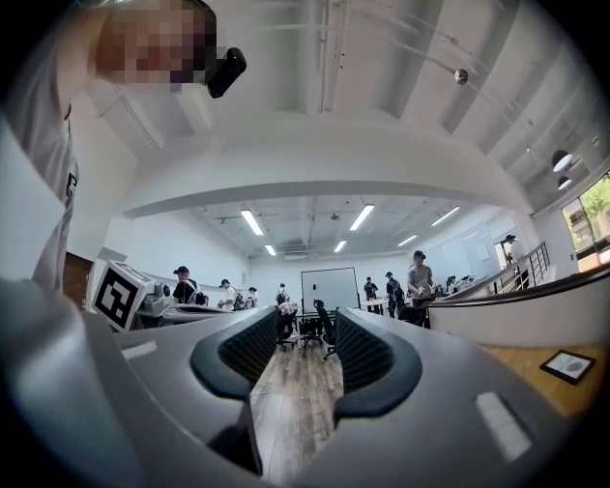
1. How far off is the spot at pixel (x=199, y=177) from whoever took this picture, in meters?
1.231
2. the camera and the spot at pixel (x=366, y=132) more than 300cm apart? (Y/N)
N
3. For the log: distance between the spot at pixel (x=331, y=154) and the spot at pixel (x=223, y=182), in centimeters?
110.6
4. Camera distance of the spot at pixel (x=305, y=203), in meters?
3.773
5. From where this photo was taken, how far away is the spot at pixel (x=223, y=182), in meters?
1.211
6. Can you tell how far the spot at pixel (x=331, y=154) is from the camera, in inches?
52.9
